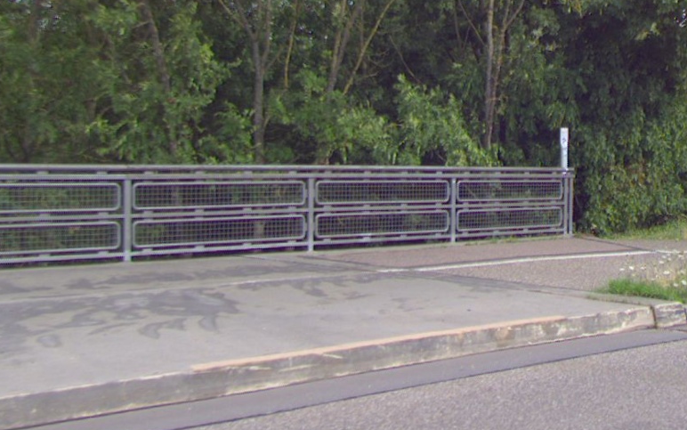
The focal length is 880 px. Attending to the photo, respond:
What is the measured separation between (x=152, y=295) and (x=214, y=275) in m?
0.98

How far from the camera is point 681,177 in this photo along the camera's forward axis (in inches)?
723

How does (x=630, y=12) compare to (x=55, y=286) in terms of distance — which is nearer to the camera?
(x=55, y=286)

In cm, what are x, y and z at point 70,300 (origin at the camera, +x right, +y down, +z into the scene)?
(-217, 65, 764)

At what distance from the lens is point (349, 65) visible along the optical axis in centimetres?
1452

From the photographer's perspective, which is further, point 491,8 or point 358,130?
point 491,8

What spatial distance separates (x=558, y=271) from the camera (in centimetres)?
950

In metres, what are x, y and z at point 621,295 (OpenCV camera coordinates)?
(2.61, 0.73, 8.07)

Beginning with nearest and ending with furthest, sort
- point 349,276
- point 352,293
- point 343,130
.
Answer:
point 352,293 → point 349,276 → point 343,130

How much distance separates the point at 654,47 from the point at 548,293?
8109 millimetres

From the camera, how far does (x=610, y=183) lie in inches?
584

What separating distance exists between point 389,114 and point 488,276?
21.3 ft

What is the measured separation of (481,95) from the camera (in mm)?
14013

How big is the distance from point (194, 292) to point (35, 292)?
1301 millimetres

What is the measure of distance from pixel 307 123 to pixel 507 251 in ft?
10.0

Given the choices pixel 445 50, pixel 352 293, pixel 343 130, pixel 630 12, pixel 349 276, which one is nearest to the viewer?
pixel 352 293

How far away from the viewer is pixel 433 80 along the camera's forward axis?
15.6 m

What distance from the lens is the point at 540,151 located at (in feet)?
47.1

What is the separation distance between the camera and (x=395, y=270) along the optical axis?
9381mm

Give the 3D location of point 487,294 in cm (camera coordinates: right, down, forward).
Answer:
(132, 70, 800)

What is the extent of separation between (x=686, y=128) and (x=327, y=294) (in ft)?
34.2

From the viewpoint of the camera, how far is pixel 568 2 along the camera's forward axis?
510 inches

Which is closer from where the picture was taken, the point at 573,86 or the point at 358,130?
the point at 358,130
